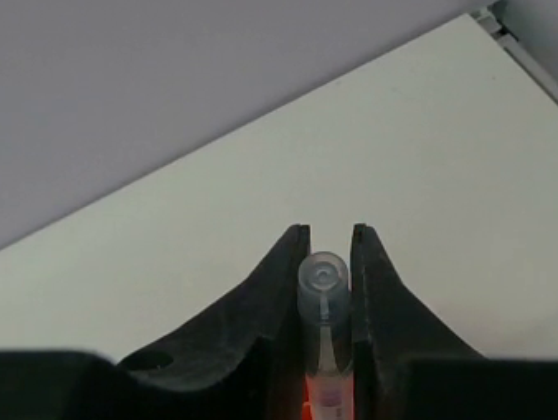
Query: Would you say the spot at pixel <365, 356> lies more than 0.1 m from where the camera is? Yes or no?
Result: No
Query: I need to know which of the spot at pixel <236, 315> and the spot at pixel <482, 38> is farther from the camera.
Result: spot at pixel <482, 38>
Query: What distance is there between the spot at pixel <144, 182> and the spot at pixel <329, 42>? Measure in m.
Result: 0.173
Query: Please report the distance between the lens and the spot at pixel <279, 22>. Measure in m.
Result: 0.439
